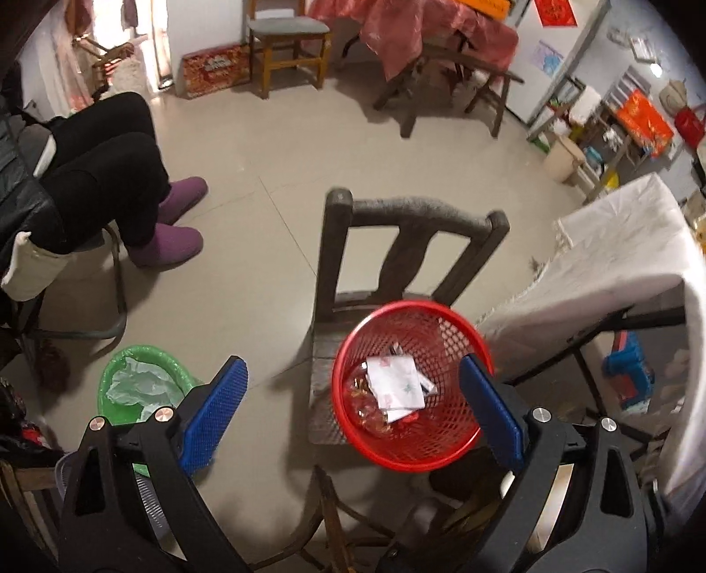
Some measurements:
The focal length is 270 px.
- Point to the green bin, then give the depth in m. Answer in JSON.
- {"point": [132, 383], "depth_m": 0.37}
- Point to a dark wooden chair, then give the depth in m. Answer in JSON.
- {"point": [414, 221], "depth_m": 0.31}
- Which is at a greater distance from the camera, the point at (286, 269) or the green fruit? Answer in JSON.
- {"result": null}
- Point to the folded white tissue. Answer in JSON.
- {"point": [395, 385]}
